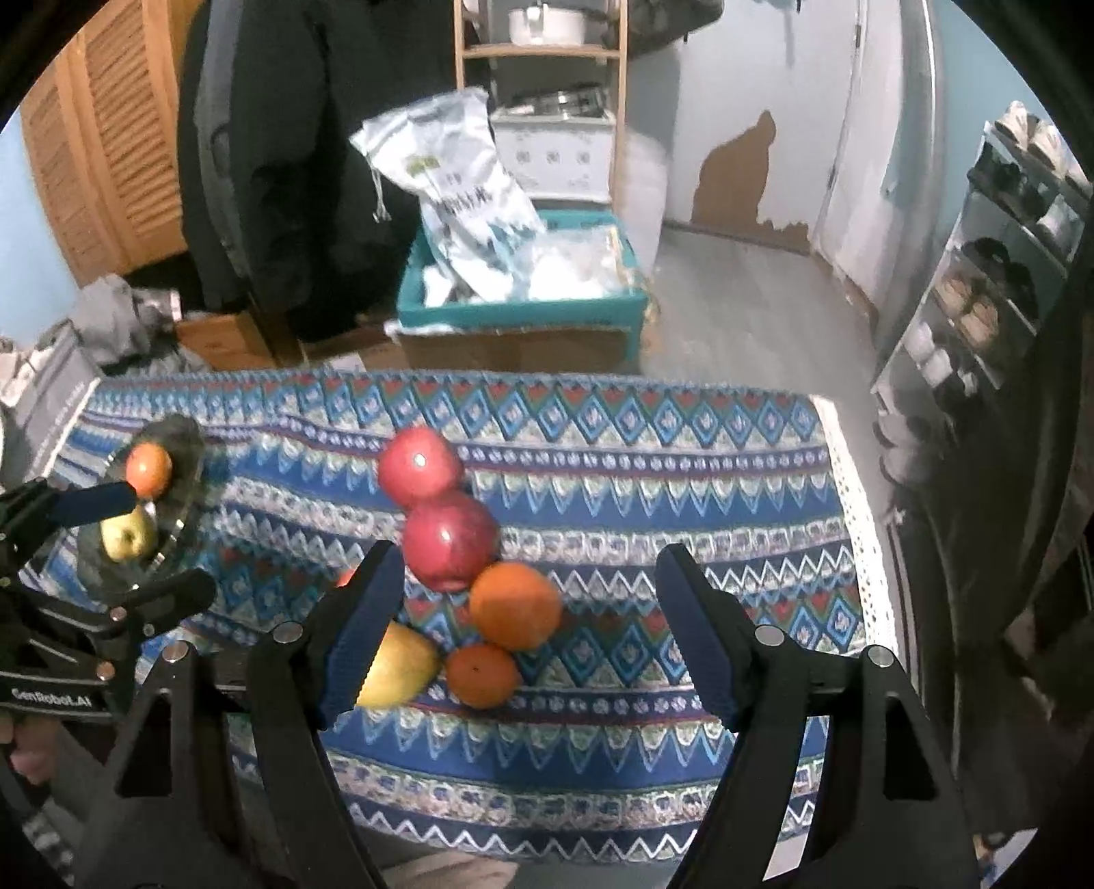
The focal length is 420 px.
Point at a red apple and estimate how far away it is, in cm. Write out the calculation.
Position in the image: (450, 535)
Opposite edges: (414, 507), (481, 571)
Apparent size = √((481 − 414)² + (571 − 507)²) = 93 px
Physical size ≈ 6.3 cm
Depth = focal length × physical size ÷ apparent size = 420 × 6.3 ÷ 93 = 28.5 cm
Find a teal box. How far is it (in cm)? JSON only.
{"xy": [621, 310], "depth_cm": 55.0}
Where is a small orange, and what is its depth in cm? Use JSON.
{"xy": [480, 674], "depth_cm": 23.0}
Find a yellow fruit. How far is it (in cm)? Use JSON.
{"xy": [408, 662], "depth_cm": 23.1}
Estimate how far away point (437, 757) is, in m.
0.22
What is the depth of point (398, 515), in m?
0.34
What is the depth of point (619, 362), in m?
0.64
